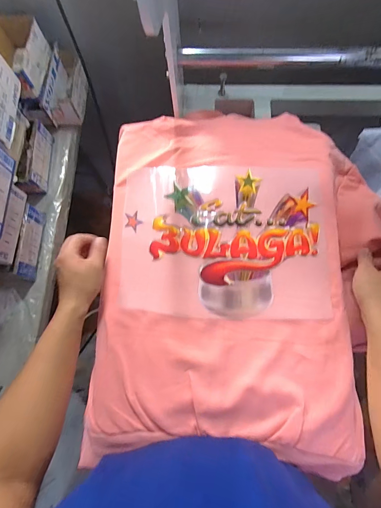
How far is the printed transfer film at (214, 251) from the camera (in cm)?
50.1
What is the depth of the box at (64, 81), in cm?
69.7
